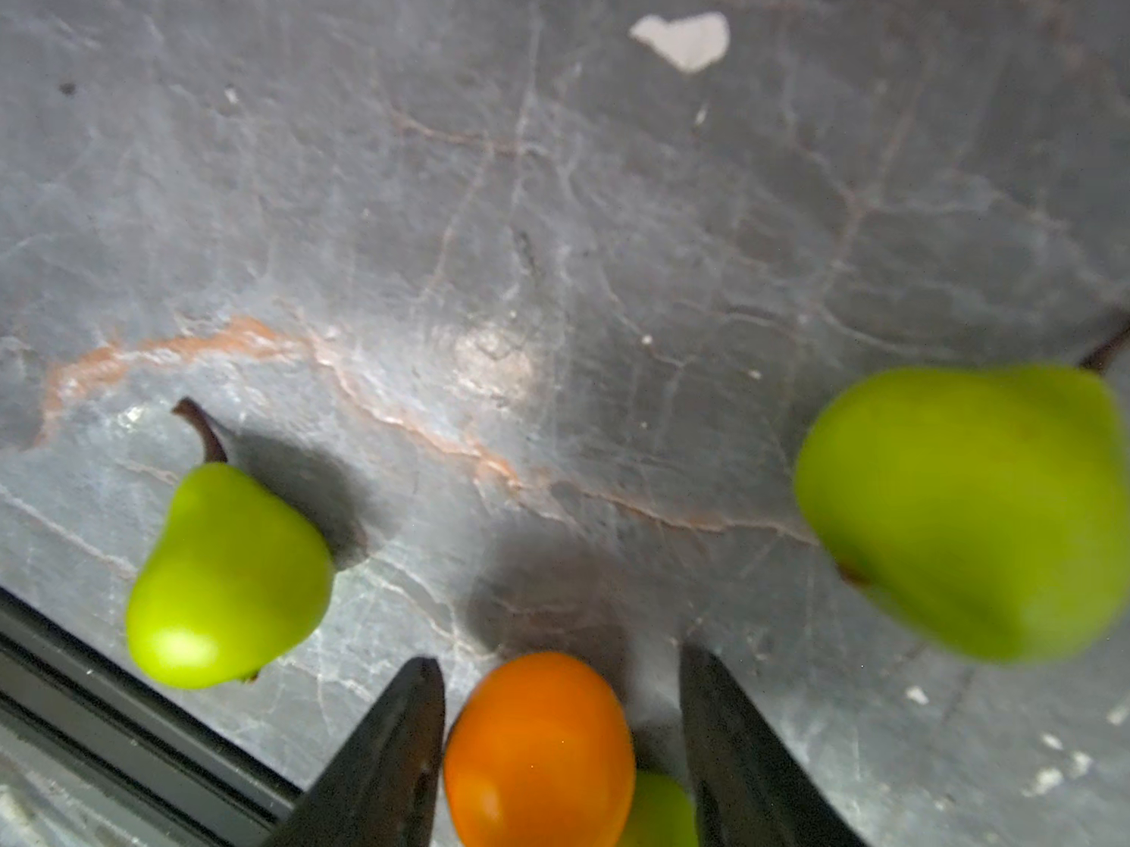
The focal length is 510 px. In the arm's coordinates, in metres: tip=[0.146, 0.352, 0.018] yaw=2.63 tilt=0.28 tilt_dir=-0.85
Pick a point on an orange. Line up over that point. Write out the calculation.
Orange: pixel (538, 750)
Where the gripper would land: (553, 680)
Offset right in the image ≈ 0.001 m
Offset up in the image ≈ 0.000 m
Image right, in the arm's axes = (cos(yaw), sin(yaw)) = (cos(2.63), sin(2.63)) = (-0.872, 0.490)
Image up, in the arm's axes = (-sin(yaw), cos(yaw)) = (-0.490, -0.872)
Move = offset right · image right + offset up · image up = 0.001 · (-0.872, 0.490) + 0.000 · (-0.490, -0.872) = (-0.001, 0.000) m
Goal = tip + move = (0.146, 0.352) + (-0.001, 0.000) = (0.145, 0.352) m
Distance to move = √((-0.001)² + 0.000²) = 0.001 m
Lined up before moving (within 0.02 m)? 0.001 < 0.02, so yes
